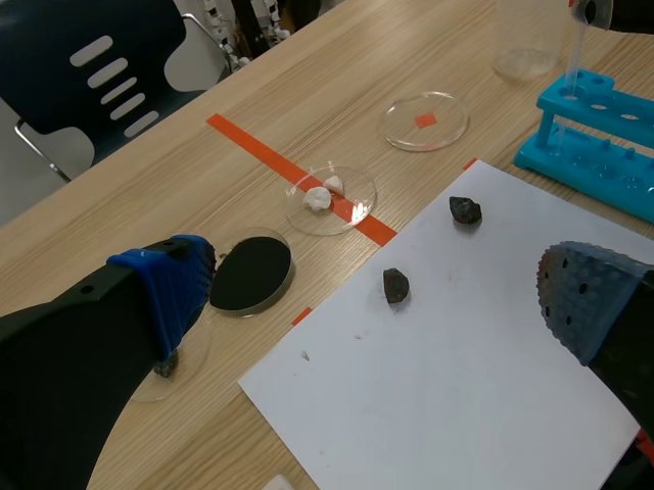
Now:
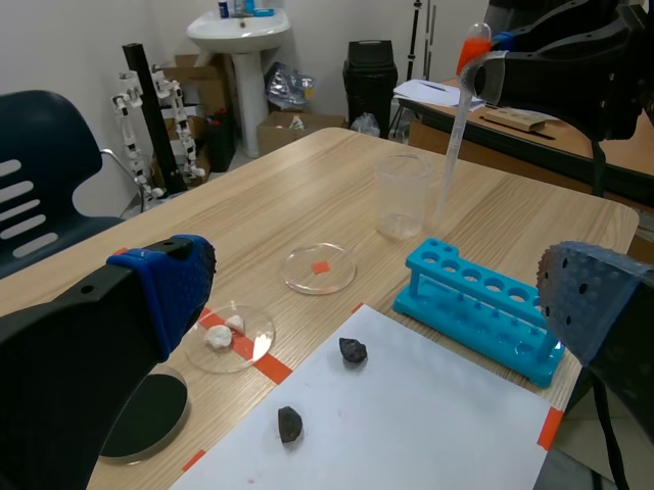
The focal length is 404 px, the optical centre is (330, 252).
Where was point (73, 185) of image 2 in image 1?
[163, 58]
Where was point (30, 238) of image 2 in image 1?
[136, 117]
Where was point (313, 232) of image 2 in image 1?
[415, 79]
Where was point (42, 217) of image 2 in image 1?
[142, 96]
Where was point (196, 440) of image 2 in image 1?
[303, 298]
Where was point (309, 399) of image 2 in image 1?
[415, 261]
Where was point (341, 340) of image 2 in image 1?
[452, 199]
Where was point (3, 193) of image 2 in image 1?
[103, 73]
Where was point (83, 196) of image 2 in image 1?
[174, 69]
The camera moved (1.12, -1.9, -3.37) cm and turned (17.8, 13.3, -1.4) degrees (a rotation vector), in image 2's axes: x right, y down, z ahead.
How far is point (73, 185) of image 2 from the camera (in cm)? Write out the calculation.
Same point in image 1: (163, 58)
Lens distortion: small
Without the rotation = (163, 58) rotated by (-17.8, -13.3, 1.4) degrees = (67, 177)
Disparity in y = 177 - 185 = -8 px, too small to triangulate
Estimated depth ≈ 104.1 cm
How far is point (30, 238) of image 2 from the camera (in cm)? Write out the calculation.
Same point in image 1: (136, 117)
Lens distortion: small
Without the rotation = (136, 117) rotated by (-17.8, -13.3, 1.4) degrees = (22, 232)
Disparity in x = 22 - 30 = -8 px, too small to triangulate
Estimated depth ≈ 102.0 cm
